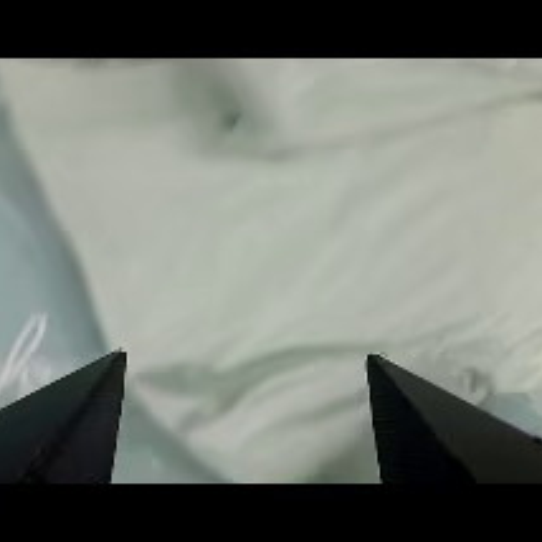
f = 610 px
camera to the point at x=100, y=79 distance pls 19.8 centimetres
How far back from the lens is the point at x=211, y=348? 28.2 centimetres
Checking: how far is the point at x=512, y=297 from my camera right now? 36.0 centimetres
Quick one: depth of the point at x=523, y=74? 27.4 centimetres
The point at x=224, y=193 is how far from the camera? 24.1 centimetres
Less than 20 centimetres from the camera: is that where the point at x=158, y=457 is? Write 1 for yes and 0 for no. 0
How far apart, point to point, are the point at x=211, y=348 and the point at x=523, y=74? 18.6 centimetres
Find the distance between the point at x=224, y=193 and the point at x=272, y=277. 5.0 centimetres
